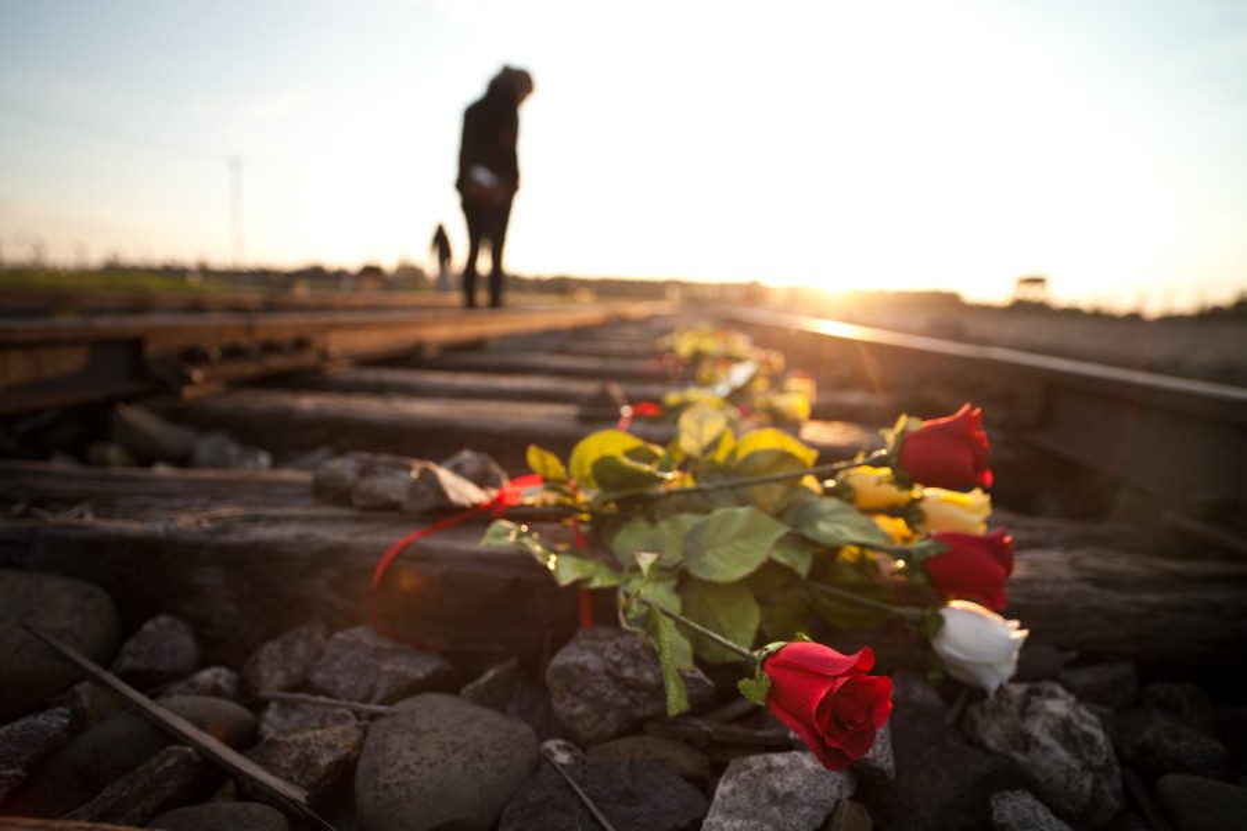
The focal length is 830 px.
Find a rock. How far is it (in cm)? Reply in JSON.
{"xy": [611, 684], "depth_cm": 56.6}
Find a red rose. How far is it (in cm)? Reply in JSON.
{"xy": [829, 700], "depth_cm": 38.9}
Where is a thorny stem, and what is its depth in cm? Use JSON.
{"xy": [700, 629], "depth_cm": 45.7}
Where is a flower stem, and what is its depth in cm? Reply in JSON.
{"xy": [868, 601], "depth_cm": 58.4}
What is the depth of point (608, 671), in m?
0.569
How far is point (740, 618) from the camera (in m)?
0.564
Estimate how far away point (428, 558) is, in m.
0.649
